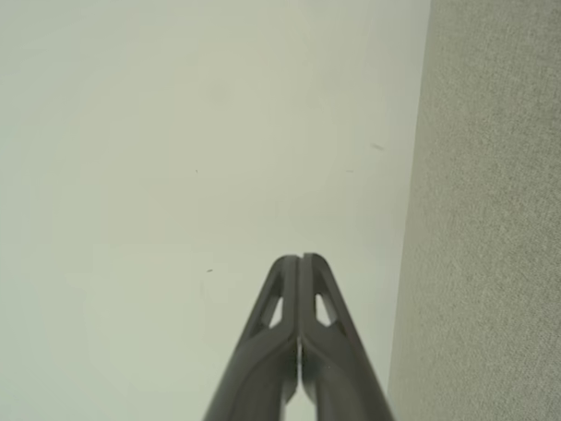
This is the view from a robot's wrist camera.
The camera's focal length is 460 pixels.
the surface at <545, 22> distance from lens ... 20.2 centimeters
d(the surface at <545, 22>, the surface at <559, 51>) ... 1.9 centimeters
camera depth of the surface at <435, 170> ... 34.9 centimeters
the surface at <549, 135> range from camera ... 19.8 centimeters
depth at the surface at <526, 145> ... 21.6 centimeters
